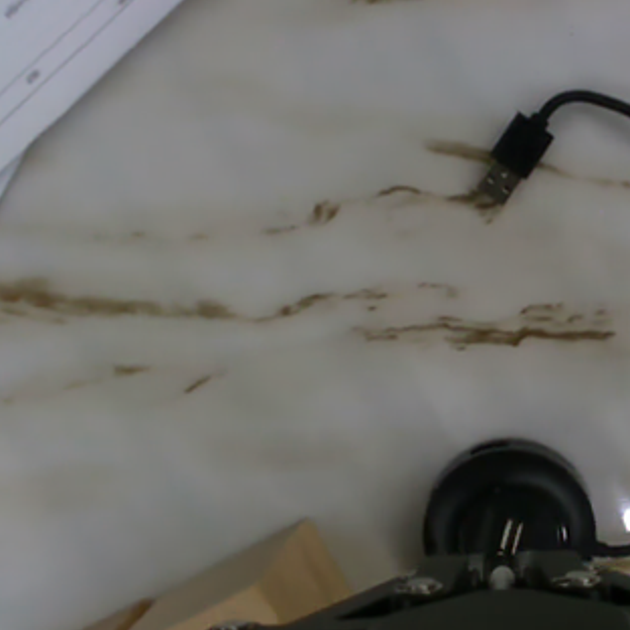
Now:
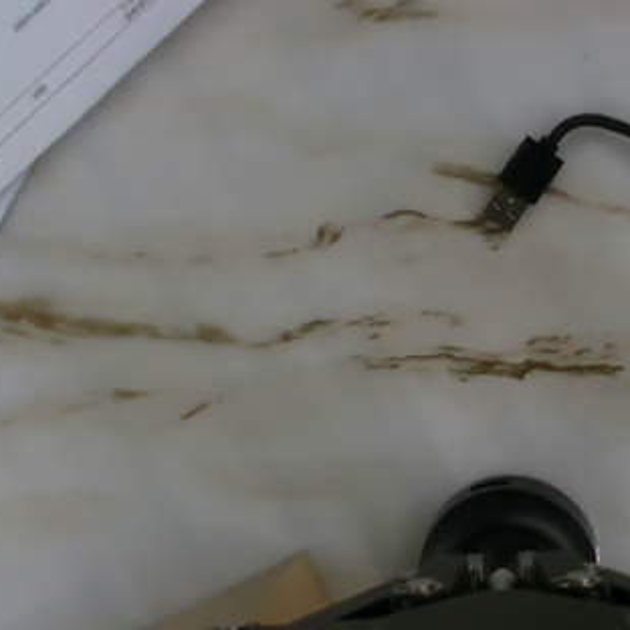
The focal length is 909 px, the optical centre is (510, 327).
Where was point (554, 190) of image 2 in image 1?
[545, 165]
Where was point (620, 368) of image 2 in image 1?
[612, 333]
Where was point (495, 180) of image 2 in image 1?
[488, 156]
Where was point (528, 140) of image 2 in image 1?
[518, 116]
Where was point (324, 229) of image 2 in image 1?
[320, 206]
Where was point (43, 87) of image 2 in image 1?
[36, 72]
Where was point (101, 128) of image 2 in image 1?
[96, 109]
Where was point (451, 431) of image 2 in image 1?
[449, 399]
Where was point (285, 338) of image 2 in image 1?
[284, 312]
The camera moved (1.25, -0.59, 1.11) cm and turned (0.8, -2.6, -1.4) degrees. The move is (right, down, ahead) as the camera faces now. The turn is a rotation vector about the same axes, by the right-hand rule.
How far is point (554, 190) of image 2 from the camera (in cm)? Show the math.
In image 1: (545, 165)
Lens distortion: small
With the camera's turn undone = (545, 165) rotated by (-0.8, 2.6, 1.4) degrees = (590, 179)
Parallax in x = 590 - 554 = 36 px
Pixels from centre = 590 - 510 = 80 px
Depth = (focal length * move right - pixels from centre * move ahead) / parallax = (909 * 1.25 - 80 * 1.11) / 36 = (1136.25 - 88.8) / 36 = 1047.45 / 36 = 29.1 cm
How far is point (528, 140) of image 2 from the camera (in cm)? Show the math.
In image 1: (518, 116)
Lens distortion: small
With the camera's turn undone = (518, 116) rotated by (-0.8, 2.6, 1.4) degrees = (564, 130)
Parallax in x = 564 - 528 = 36 px
Pixels from centre = 564 - 510 = 54 px
Depth = (focal length * move right - pixels from centre * move ahead) / parallax = (909 * 1.25 - 54 * 1.11) / 36 = (1136.25 - 59.94) / 36 = 1076.31 / 36 = 29.9 cm
